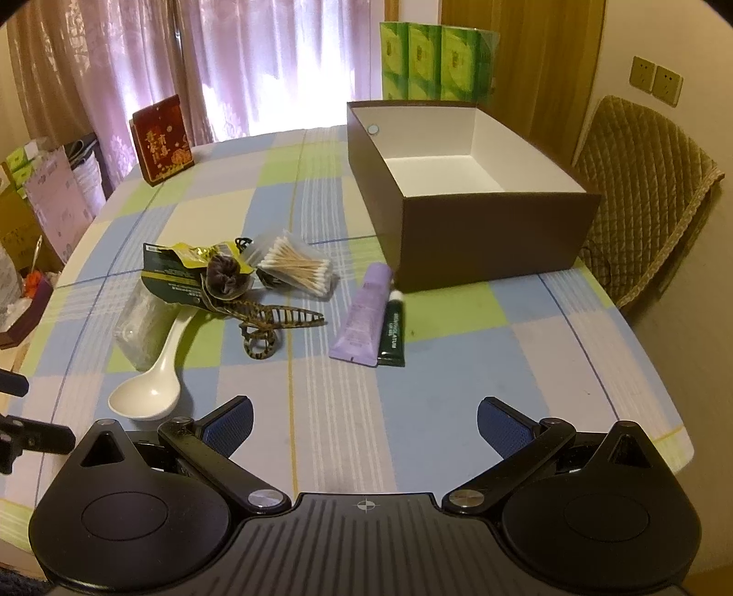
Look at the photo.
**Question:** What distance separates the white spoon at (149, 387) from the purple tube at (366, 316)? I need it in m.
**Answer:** Estimated: 0.21 m.

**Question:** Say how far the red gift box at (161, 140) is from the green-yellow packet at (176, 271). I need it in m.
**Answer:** My estimate is 0.37 m.

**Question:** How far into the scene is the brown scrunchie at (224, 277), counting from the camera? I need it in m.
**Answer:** Somewhere near 0.31 m.

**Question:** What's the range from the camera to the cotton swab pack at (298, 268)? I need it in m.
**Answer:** The depth is 0.32 m.

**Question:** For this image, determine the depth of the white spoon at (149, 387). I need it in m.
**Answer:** It's about 0.26 m away.

